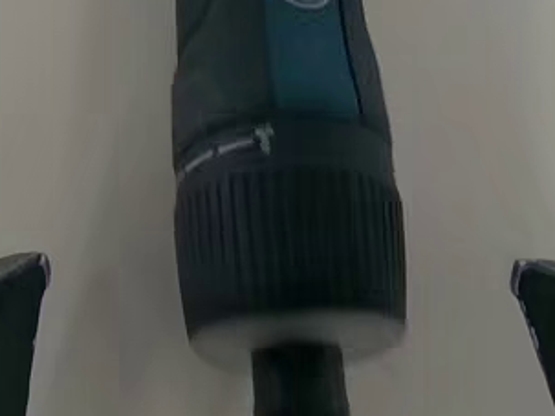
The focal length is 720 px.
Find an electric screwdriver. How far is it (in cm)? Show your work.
Pixel: (286, 202)
Endpoints: (178, 187), (392, 180)
Size in the image = sqrt((392 - 178)^2 + (187 - 180)^2) = 214 px
Physical size: about 3.3 cm
Distance = focal length * physical size / size in the image = 720 * 3.3 / 214 = 11.1 cm
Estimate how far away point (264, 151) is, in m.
0.10
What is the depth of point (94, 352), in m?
0.12
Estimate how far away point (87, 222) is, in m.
0.13
